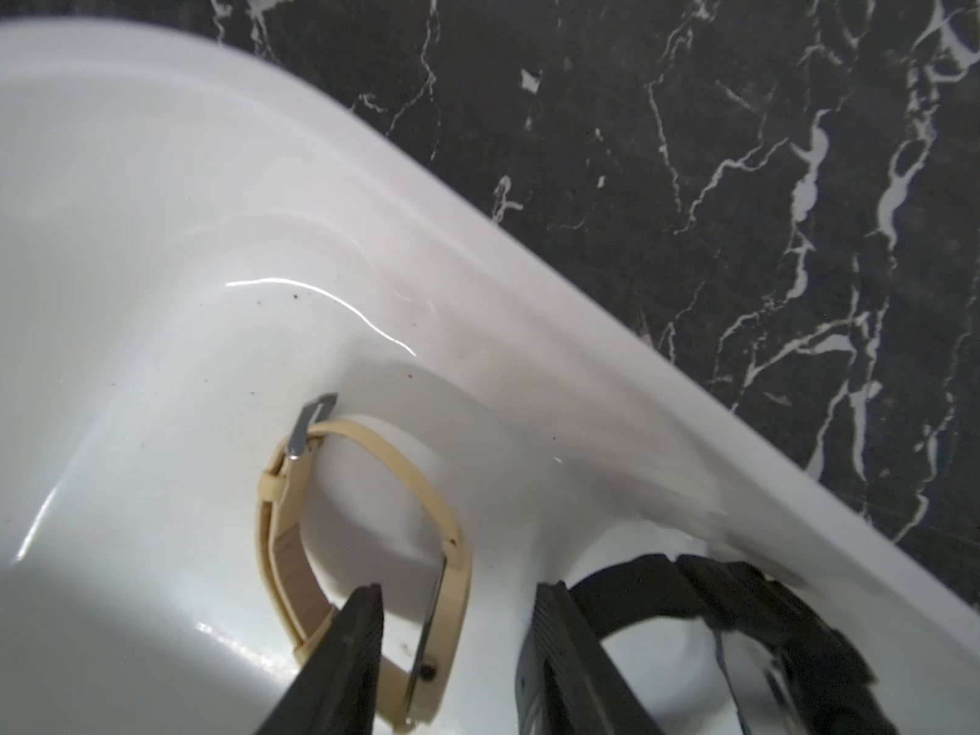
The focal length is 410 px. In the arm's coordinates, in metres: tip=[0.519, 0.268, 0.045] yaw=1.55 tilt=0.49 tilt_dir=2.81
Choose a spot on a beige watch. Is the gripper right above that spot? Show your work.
Beige watch: pixel (281, 559)
Spot straight below the gripper: (466, 605)
Gap right in the image ≈ -0.043 m
Gap up in the image ≈ 0.008 m
Image right, in the arm's axes = (cos(yaw), sin(yaw)) = (cos(1.55), sin(1.55)) = (0.021, 1.000)
Image up, in the arm's axes = (-sin(yaw), cos(yaw)) = (-1.000, 0.021)
Move = gap right × image right + gap up × image up = -0.043 × (0.021, 1.000) + 0.008 × (-1.000, 0.021) = (-0.009, -0.043) m
New position = tip + move = (0.519, 0.268) + (-0.009, -0.043) = (0.510, 0.225) m
Distance to move = √((-0.009)² + (-0.043)²) = 0.044 m
Lined up (within 0.02 m)? 0.044 ≥ 0.02, so no
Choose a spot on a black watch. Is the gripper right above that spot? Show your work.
Black watch: pixel (718, 585)
Spot straight below the gripper: (466, 605)
Gap right in the image ≈ 0.065 m
Gap up in the image ≈ 0.000 m
Image right, in the arm's axes = (cos(yaw), sin(yaw)) = (cos(1.55), sin(1.55)) = (0.021, 1.000)
Image up, in the arm's axes = (-sin(yaw), cos(yaw)) = (-1.000, 0.021)
Move = gap right × image right + gap up × image up = 0.065 × (0.021, 1.000) + 0.000 × (-1.000, 0.021) = (0.001, 0.065) m
New position = tip + move = (0.519, 0.268) + (0.001, 0.065) = (0.520, 0.333) m
Distance to move = √(0.001² + 0.065²) = 0.065 m
Lined up (within 0.02 m)? 0.065 ≥ 0.02, so no
